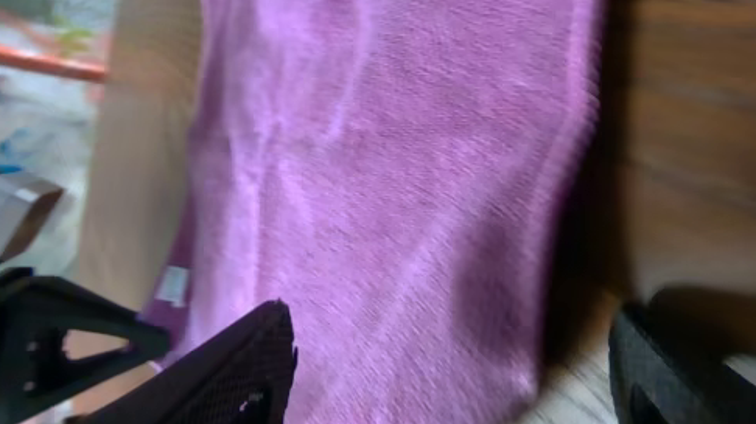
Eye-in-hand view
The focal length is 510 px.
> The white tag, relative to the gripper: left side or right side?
left
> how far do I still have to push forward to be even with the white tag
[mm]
170 mm
